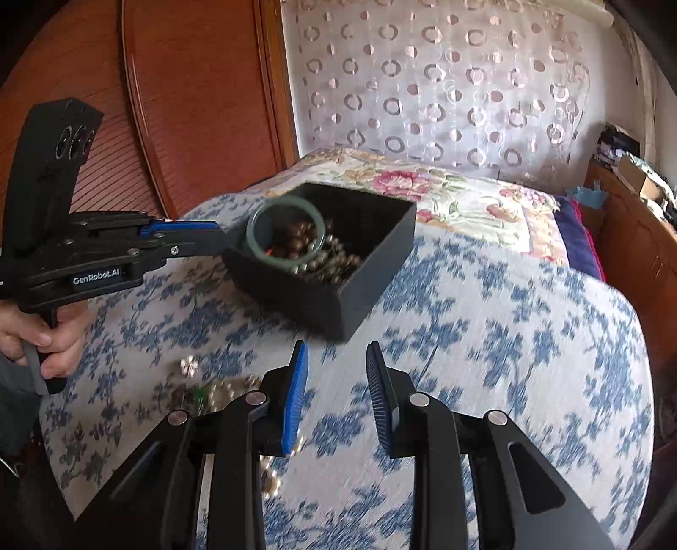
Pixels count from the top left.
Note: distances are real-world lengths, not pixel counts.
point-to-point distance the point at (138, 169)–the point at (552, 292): 1084 millimeters
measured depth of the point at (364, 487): 110 millimeters
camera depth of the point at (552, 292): 189 millimeters
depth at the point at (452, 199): 928 millimeters
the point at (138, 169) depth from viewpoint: 640 millimeters
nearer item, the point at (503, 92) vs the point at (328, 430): The point at (328, 430)
